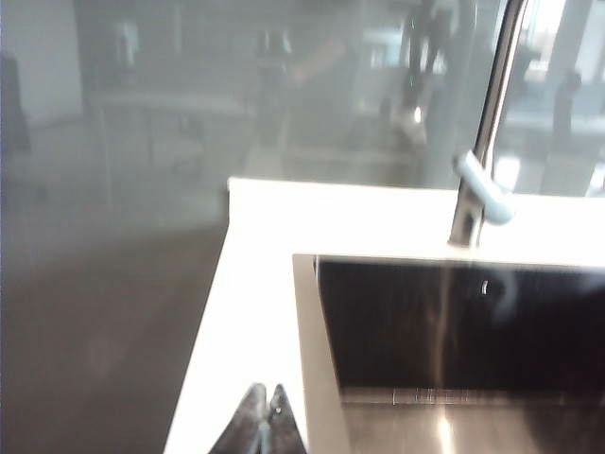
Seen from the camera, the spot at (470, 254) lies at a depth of 56.5 cm.
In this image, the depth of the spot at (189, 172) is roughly 61.3 cm.
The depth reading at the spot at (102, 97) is 56.9 cm.
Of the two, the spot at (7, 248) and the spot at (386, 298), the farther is the spot at (7, 248).
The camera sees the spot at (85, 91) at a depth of 56.5 cm.
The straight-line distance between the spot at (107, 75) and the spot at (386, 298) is 46.1 cm.
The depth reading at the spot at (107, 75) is 56.1 cm.
